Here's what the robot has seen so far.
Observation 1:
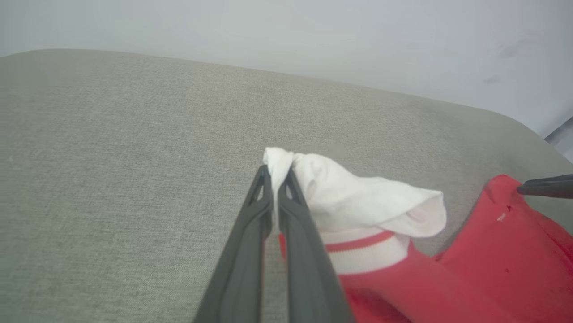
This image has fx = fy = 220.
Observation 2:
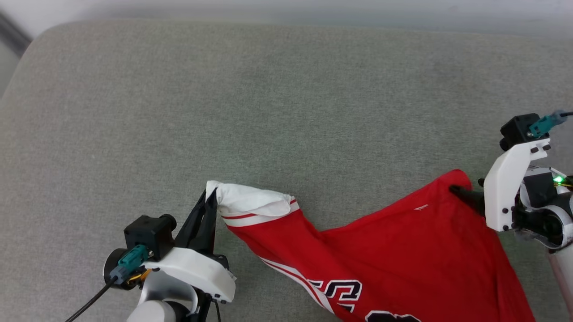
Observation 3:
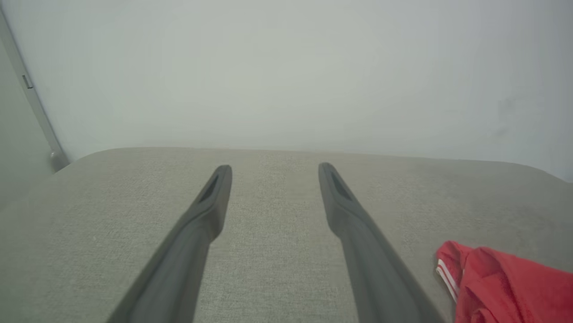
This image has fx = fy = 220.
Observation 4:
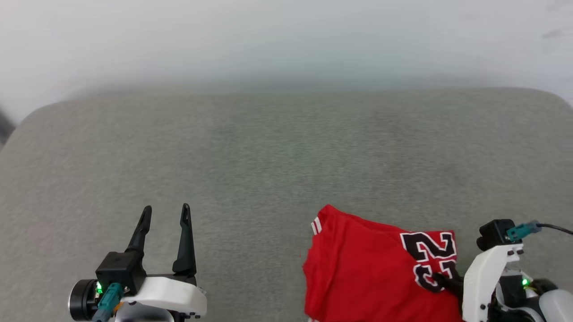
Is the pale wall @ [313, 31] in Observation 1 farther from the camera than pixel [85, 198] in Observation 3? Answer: yes
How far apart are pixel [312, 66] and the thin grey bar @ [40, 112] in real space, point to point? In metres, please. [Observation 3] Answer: roughly 0.822 metres
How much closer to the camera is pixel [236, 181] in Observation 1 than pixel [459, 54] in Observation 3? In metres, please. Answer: 0.366 metres
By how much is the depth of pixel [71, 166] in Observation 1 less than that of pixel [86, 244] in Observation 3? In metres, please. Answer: 0.056 metres
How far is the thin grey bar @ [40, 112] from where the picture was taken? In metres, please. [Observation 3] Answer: roughly 0.624 metres
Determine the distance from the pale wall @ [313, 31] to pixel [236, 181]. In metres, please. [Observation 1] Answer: roughly 0.466 metres
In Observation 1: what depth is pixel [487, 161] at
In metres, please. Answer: roughly 0.318 metres
